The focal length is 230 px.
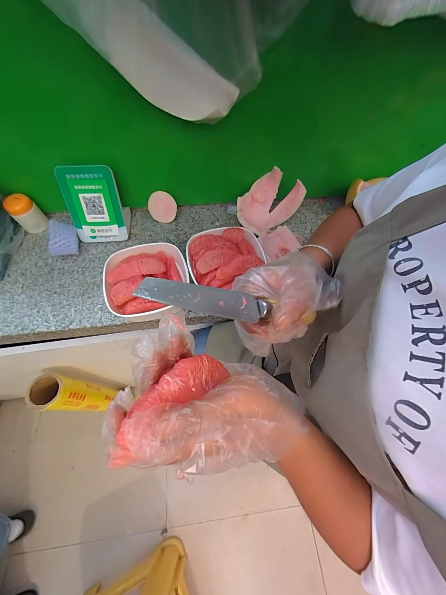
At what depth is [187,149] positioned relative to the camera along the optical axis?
49.2 cm

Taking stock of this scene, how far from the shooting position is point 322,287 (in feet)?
0.713

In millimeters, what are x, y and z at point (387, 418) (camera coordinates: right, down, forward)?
(120, 88, 162)

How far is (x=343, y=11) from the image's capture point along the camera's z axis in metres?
0.350

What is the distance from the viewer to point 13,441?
993 millimetres

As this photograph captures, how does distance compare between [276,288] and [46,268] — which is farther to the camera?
[46,268]

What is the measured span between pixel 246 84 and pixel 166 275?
354 millimetres

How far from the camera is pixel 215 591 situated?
805 millimetres

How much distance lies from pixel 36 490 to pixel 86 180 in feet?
3.998

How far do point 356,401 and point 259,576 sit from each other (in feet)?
3.783

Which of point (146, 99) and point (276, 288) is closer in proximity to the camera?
point (276, 288)

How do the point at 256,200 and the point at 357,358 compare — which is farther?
the point at 256,200

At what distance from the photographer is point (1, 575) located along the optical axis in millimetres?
799

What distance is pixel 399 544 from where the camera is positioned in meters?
0.180

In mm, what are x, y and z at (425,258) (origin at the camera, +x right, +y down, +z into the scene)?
(158, -30, 174)

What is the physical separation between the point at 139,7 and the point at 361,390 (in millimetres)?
521

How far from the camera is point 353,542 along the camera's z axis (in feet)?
0.687

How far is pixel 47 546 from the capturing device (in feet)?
2.787

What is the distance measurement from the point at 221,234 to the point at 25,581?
1.365 meters

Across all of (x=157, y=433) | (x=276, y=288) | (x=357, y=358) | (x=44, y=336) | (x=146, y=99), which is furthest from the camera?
(x=44, y=336)

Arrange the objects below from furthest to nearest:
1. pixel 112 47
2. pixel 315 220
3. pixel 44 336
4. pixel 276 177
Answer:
pixel 315 220, pixel 276 177, pixel 44 336, pixel 112 47

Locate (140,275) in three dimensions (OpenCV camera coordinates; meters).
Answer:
(-0.164, -0.045, 0.455)

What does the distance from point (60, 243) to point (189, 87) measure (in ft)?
1.296
